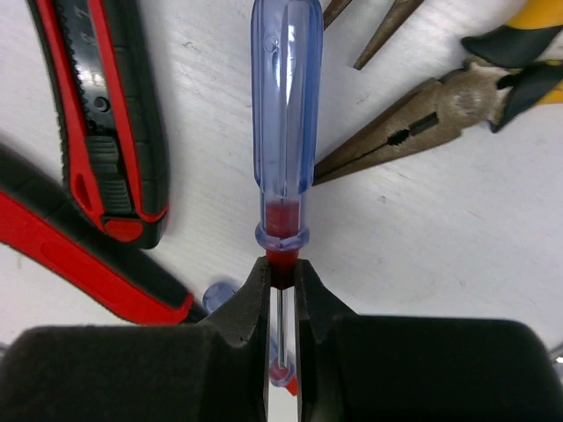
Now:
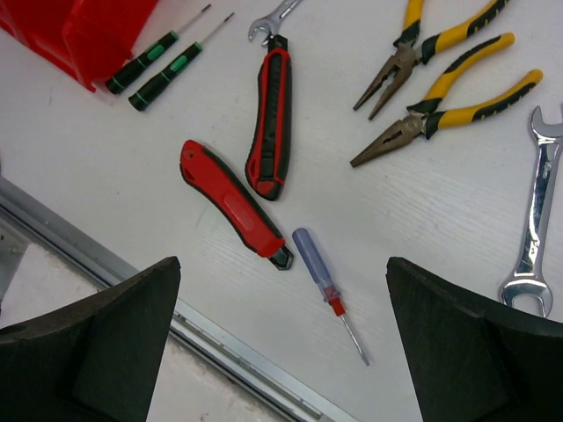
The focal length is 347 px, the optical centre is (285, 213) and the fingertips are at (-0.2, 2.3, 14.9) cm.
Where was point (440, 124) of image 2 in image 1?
[545, 101]
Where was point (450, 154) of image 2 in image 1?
[535, 155]
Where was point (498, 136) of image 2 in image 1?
out of view
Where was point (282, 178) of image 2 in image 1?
[158, 208]
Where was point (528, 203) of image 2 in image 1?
out of view
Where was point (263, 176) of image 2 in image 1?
[113, 214]
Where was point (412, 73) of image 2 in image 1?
out of view
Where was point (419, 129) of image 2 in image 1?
[483, 113]
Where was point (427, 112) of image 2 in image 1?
[515, 67]
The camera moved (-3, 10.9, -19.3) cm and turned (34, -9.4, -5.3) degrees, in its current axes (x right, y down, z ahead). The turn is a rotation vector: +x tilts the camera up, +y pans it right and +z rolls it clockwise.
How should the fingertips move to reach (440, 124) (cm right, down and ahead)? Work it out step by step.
Same point in image 1: (545, 101)
Lens distortion: small
Without the rotation = (545, 101) rotated by (-34, 9.4, 5.3) degrees = (651, 345)
Shift in y = 345 - 124 = 221 px
Pixels from centre = 345 - 213 = 132 px
Depth = (focal length * move down - pixels from centre * move ahead) / shift = (347 * 10.9 - 132 * (-19.3)) / 221 = (3782.3 - (-2547.6)) / 221 = 6329.9 / 221 = 28.6 cm
Right of the camera = (x - centre x) * depth / focal length = (440 - 285) * 28.6 / 347 = 12.8 cm
Down from the camera = (y - centre y) * depth / focal length = (124 - 213) * 28.6 / 347 = -7.3 cm
Offset = (right, down, depth) - fingertips = (12.8, -7.3, 28.6) - (-0.2, 2.3, 14.9) = (13.0, -9.6, 13.7) cm
Between the fingers? no
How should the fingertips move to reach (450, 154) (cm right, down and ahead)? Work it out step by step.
Same point in image 1: (535, 155)
Lens distortion: small
Without the rotation = (535, 155) rotated by (-34, 9.4, 5.3) degrees = (667, 415)
Shift in y = 415 - 154 = 261 px
Pixels from centre = 415 - 213 = 202 px
Depth = (focal length * move down - pixels from centre * move ahead) / shift = (347 * 10.9 - 202 * (-19.3)) / 261 = (3782.3 - (-3898.6)) / 261 = 7680.9 / 261 = 29.4 cm
Right of the camera ≈ 14.1 cm
Down from the camera ≈ -5.1 cm
Offset = (right, down, depth) - fingertips = (14.1, -5.1, 29.4) - (-0.2, 2.3, 14.9) = (14.3, -7.4, 14.5) cm
Between the fingers? no
